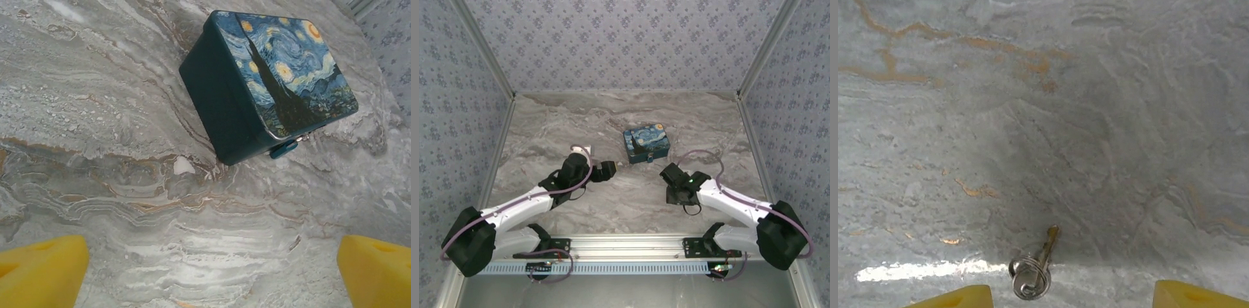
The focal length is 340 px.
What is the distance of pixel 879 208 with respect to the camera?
12.6cm

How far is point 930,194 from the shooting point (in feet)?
0.41

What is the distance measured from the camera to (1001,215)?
0.12 metres

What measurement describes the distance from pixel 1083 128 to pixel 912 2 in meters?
0.07

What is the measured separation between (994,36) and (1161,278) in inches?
4.18

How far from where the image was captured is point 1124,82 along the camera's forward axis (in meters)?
0.12

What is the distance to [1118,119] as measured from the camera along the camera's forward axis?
0.12 metres

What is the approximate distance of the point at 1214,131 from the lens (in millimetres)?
116

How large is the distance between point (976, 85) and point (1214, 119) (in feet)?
0.28

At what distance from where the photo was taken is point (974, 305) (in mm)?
79

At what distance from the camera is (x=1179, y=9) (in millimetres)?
112

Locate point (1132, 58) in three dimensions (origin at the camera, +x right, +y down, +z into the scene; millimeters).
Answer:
(30, -32, 114)

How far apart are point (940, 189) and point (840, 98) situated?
0.05m

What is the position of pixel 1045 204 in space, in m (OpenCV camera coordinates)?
(0.001, 0.018, 0.123)

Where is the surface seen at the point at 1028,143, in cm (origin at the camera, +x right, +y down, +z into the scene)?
(-0.5, -0.4, 12.0)

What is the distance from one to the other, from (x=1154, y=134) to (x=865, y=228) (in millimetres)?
111

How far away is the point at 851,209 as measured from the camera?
0.13m

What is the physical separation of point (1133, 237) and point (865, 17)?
12.0 centimetres
